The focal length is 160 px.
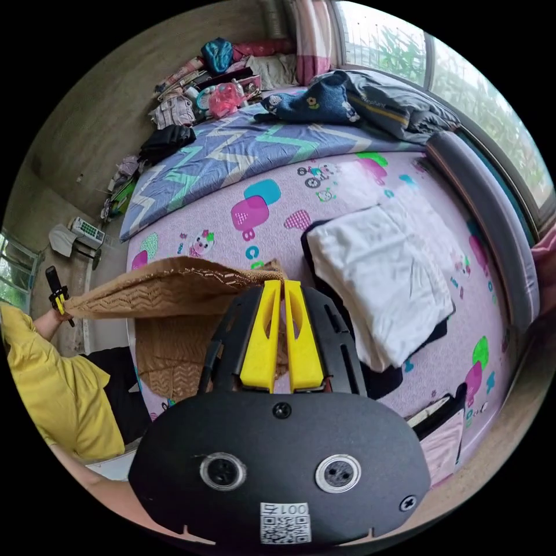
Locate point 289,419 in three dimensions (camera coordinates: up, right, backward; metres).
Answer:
(-0.044, 0.003, -0.041)

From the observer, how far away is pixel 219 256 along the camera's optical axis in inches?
15.84

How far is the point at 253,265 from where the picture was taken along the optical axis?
1.248ft

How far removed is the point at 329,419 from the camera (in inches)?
1.59

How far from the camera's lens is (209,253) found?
41.3cm

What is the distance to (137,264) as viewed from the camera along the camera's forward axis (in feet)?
1.579

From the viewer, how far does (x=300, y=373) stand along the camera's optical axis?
62 millimetres

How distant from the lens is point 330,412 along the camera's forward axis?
43 millimetres

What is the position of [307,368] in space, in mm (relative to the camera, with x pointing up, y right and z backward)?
(-37, 12, -64)

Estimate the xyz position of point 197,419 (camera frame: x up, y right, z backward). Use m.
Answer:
(-0.046, -0.028, -0.039)

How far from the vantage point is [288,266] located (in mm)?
366

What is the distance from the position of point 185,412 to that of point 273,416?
0.031 m

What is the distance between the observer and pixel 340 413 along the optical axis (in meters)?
0.042
